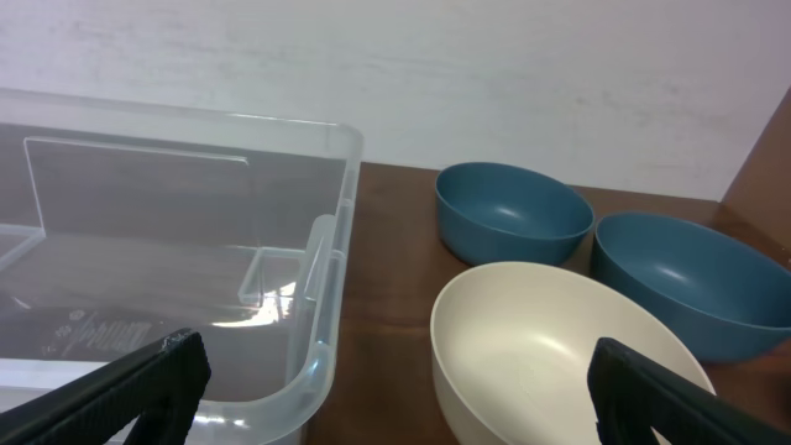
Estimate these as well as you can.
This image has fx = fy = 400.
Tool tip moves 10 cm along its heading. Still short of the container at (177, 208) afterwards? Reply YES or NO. YES
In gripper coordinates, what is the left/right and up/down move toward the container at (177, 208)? The sideways and vertical offset from the gripper's axis to the container at (177, 208) is 206 mm to the left and 75 mm down.
